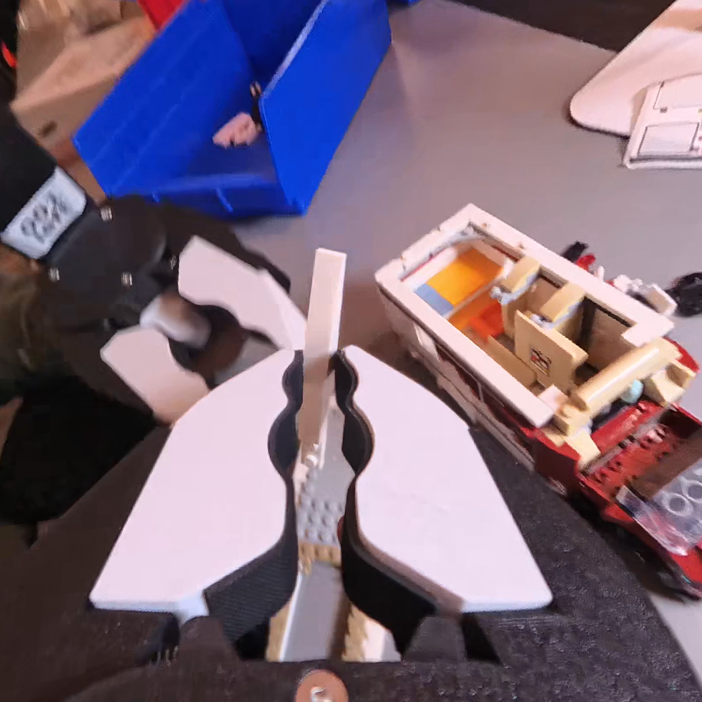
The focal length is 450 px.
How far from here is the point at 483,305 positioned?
252 millimetres

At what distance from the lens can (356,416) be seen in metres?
0.099

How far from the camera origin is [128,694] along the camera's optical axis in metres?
0.046

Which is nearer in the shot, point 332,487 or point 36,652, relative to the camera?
point 36,652

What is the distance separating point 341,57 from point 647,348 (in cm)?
37.2

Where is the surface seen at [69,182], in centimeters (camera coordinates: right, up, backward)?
(-13.0, 7.7, -20.7)

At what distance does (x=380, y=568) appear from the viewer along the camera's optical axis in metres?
0.066

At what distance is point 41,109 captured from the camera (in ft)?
2.477

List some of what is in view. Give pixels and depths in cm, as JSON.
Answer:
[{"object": "roofless camper model", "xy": [536, 339], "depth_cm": 20.5}]

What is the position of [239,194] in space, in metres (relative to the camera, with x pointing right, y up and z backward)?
(-0.093, 0.127, -0.377)

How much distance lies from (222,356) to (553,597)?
0.218 m

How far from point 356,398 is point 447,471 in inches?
1.12

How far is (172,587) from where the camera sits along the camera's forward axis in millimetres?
61

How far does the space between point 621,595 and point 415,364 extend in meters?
0.220

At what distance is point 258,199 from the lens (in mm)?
379

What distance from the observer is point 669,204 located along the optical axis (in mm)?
292
